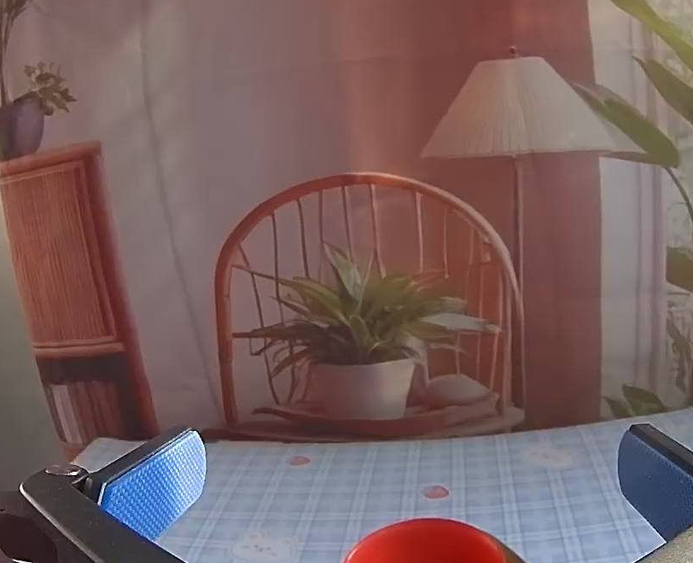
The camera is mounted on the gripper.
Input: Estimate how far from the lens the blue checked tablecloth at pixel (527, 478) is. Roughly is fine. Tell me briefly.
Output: Roughly 0.63 m from the viewpoint.
